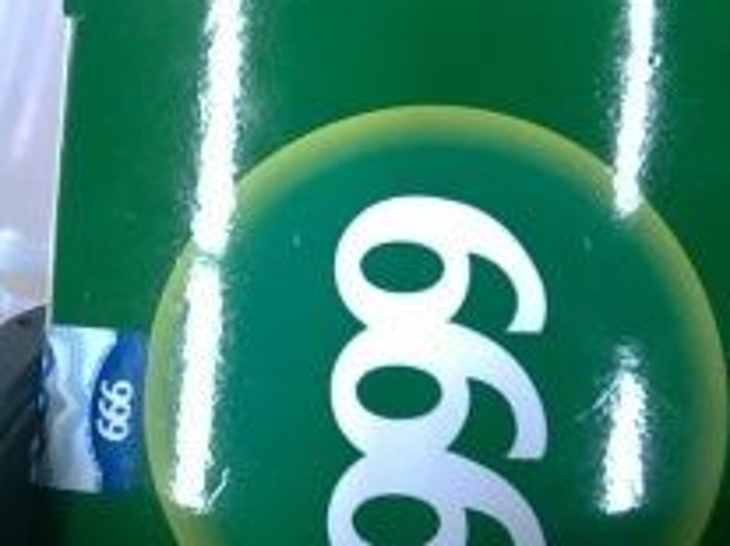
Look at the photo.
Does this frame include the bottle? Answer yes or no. no
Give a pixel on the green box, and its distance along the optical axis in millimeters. column 442, row 346, 72 mm
